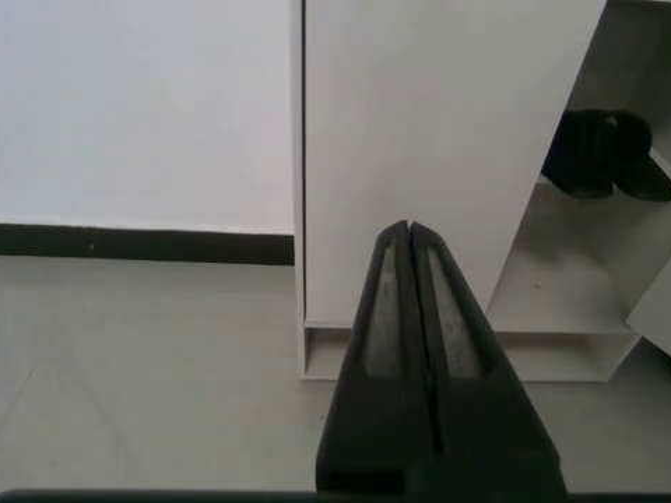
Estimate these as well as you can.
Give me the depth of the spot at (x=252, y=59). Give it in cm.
58 centimeters.
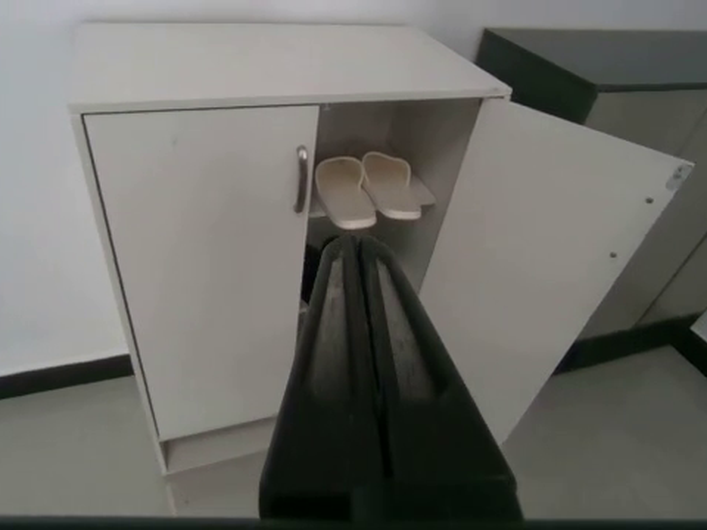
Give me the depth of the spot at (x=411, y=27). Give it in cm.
70 centimeters.
